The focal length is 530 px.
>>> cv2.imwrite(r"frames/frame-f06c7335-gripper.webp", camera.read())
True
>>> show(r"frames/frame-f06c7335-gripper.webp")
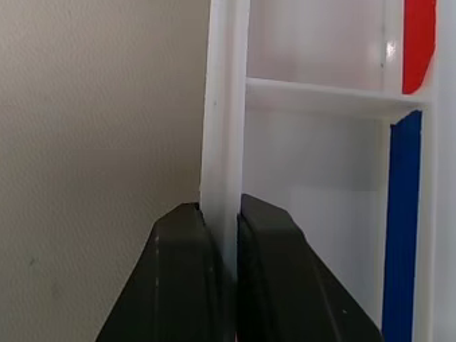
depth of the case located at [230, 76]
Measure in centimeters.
Its depth is about 9.2 centimeters.
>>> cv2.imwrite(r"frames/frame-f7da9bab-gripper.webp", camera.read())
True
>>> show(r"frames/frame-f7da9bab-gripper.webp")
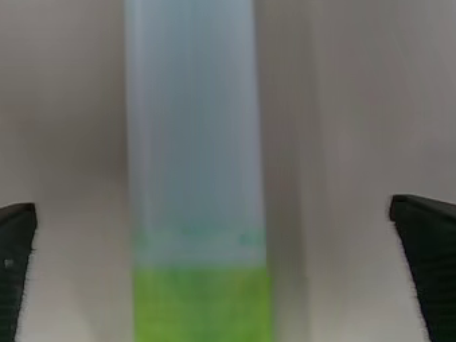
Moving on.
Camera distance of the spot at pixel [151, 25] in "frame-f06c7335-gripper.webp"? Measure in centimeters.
About 11.1 centimeters from the camera.
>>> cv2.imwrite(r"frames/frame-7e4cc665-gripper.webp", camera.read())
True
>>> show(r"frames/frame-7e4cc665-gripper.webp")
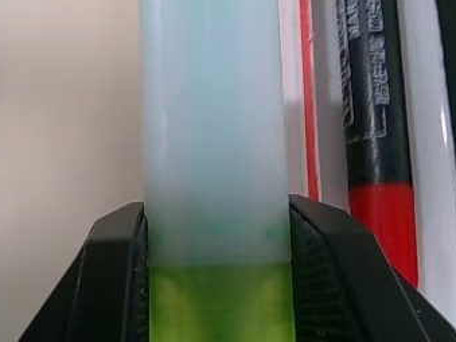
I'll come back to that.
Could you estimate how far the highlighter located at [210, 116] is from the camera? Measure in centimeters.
That's 8.9 centimeters.
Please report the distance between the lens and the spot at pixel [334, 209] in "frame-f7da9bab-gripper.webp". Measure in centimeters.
Looks like 10.6 centimeters.
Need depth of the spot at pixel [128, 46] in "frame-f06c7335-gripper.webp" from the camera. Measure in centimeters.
The camera is 10.9 centimeters from the spot at pixel [128, 46] in "frame-f06c7335-gripper.webp".
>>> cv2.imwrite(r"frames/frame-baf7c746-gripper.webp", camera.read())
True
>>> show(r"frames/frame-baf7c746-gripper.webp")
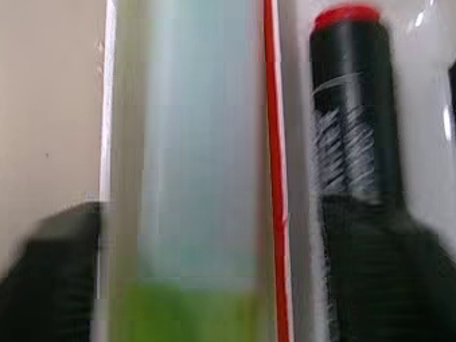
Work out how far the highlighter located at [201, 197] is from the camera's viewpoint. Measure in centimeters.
Somewhere near 11.5 centimeters.
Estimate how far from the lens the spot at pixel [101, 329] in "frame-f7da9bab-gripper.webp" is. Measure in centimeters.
Its depth is about 9.9 centimeters.
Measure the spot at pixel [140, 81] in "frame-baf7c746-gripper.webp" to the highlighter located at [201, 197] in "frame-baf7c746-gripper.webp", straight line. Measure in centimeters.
~3.2 centimeters
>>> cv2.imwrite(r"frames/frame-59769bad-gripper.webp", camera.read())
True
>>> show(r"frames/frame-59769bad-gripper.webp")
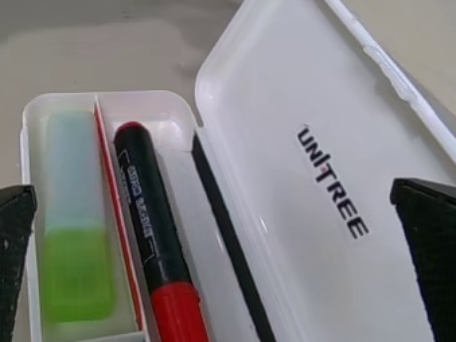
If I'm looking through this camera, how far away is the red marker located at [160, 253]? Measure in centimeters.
Depth: 22.1 centimeters.
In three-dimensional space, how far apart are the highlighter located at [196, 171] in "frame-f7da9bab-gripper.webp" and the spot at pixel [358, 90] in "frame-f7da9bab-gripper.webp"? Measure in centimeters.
Best guess: 3.9 centimeters.
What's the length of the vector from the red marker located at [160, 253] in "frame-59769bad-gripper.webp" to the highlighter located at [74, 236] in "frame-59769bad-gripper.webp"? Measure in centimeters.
I'd say 3.7 centimeters.
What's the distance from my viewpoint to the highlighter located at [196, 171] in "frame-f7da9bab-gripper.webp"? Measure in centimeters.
It's roughly 9.1 centimeters from the lens.
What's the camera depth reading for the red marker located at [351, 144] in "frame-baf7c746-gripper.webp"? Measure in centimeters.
Roughly 12.4 centimeters from the viewpoint.
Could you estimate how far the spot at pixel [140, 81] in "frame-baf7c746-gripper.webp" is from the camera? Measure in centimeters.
About 12.4 centimeters from the camera.
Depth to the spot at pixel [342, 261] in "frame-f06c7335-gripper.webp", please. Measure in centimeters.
About 11.2 centimeters from the camera.
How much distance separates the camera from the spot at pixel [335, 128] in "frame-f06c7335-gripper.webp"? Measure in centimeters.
Estimated at 11.5 centimeters.
